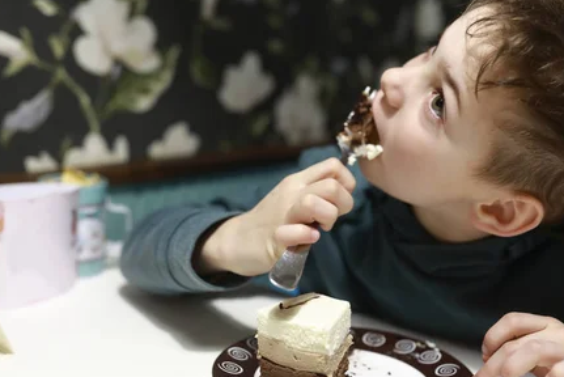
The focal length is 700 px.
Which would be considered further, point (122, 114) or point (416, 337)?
point (122, 114)

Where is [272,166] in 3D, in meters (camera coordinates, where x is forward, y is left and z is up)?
(1.36, 0.02, 0.04)

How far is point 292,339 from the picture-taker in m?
0.69

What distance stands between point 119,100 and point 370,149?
1.63 ft

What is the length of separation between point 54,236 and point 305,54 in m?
0.62

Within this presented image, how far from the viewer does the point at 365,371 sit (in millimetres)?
786

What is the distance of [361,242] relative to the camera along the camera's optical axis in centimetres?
96

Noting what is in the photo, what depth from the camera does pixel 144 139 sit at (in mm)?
1187

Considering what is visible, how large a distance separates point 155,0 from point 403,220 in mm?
556

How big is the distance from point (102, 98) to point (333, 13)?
50 centimetres

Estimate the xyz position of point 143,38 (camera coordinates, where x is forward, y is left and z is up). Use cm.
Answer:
(115, 22, 24)

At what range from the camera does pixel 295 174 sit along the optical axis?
0.82 meters

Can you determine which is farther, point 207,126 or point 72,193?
point 207,126

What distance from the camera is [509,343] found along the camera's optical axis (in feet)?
2.32

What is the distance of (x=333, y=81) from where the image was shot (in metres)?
1.42

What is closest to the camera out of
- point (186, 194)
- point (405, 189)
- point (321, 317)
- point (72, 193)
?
point (321, 317)

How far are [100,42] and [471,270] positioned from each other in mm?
659

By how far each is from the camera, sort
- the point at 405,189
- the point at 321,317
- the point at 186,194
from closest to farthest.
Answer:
1. the point at 321,317
2. the point at 405,189
3. the point at 186,194

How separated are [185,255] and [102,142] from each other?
367 mm

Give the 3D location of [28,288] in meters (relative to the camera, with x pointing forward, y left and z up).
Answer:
(0.94, 0.33, -0.13)

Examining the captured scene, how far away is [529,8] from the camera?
73 centimetres

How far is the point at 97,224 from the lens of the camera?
1075 millimetres

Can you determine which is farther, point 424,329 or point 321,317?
point 424,329
